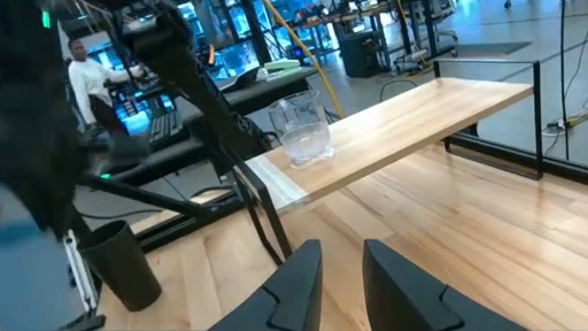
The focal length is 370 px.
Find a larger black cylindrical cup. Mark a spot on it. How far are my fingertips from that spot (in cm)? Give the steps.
Where the fingertips would meet: pixel (348, 252), depth ≈ 10.9 cm
Larger black cylindrical cup: pixel (109, 248), depth ≈ 52.8 cm
Forward = object depth − fingertip depth = 52.8 − 10.9 = 41.9 cm
Right of the fingertips ≈ -29.9 cm
Down from the fingertips ≈ 6.6 cm
Total distance = √(forward² + right² + down²) = √(41.9² + (-29.9)² + 6.6²) = 51.9 cm
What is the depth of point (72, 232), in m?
0.673
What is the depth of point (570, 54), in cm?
320.0
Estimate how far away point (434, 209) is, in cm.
58.3
